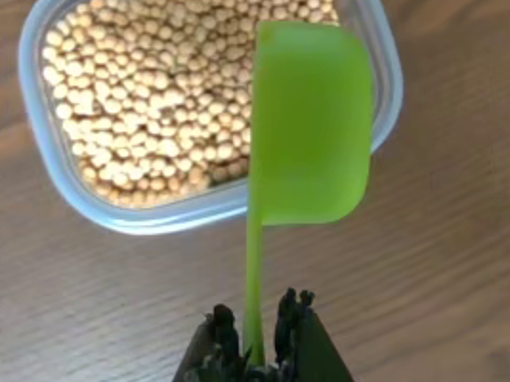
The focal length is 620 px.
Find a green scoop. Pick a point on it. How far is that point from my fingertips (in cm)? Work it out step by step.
Where the fingertips would meet: pixel (239, 375), depth: about 9.5 cm
Green scoop: pixel (308, 142), depth: about 11.0 cm
Ahead = object depth - fingertip depth = 11.0 - 9.5 = 1.5 cm
Right of the fingertips: about 1.2 cm
Down from the fingertips: about -3.6 cm
Distance = sqrt(ahead^2 + right^2 + down^2) = sqrt(1.5^2 + 1.2^2 + (-3.6)^2) = 4.1 cm
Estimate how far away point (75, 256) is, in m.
0.318
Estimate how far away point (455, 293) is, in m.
0.342
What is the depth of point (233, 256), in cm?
32.9
